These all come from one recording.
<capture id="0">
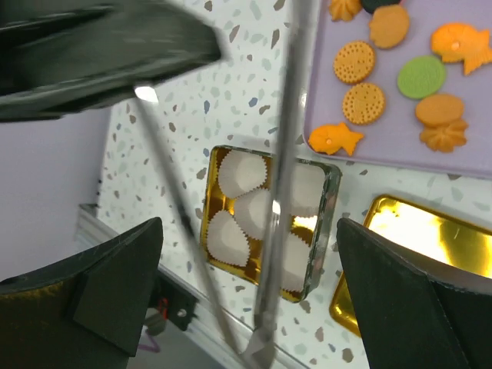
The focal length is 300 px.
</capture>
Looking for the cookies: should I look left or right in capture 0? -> right
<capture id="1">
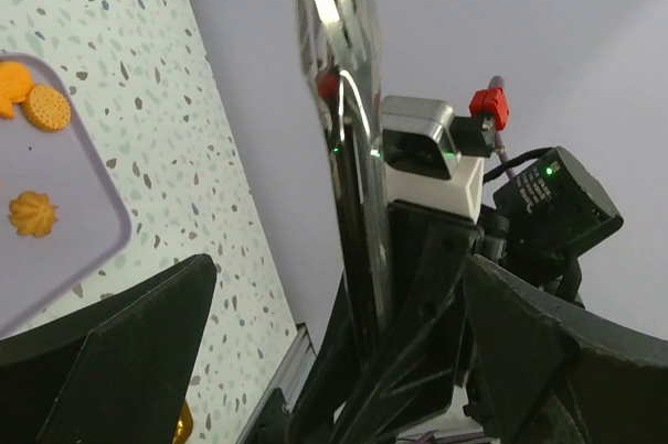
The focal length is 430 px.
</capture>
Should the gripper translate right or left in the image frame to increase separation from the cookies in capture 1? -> right
